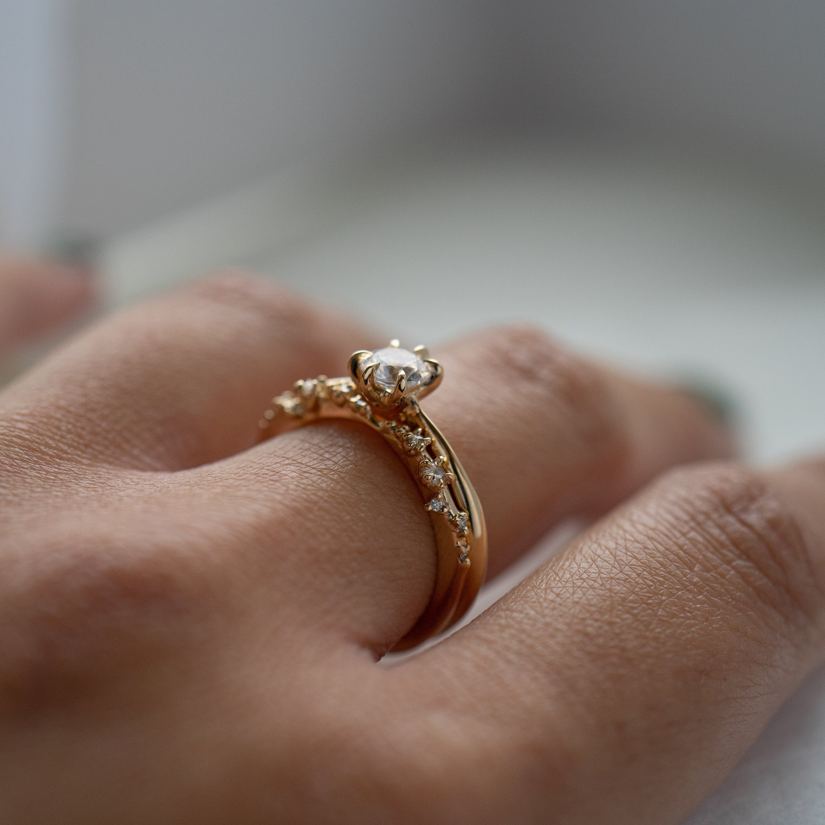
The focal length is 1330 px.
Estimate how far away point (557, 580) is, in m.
0.090
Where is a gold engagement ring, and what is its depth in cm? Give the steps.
Position in the image: (421, 454)
Edge pixels: (351, 357), (473, 600)
Apparent size = √((473 − 351)² + (600 − 357)²) = 272 px
True size ≈ 1.9 cm
Depth = focal length × true size ÷ apparent size = 1330 × 1.9 ÷ 272 = 9.3 cm
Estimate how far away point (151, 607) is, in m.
0.083
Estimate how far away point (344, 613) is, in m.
0.087
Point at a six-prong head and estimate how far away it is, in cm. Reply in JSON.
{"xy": [394, 375], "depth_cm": 9.3}
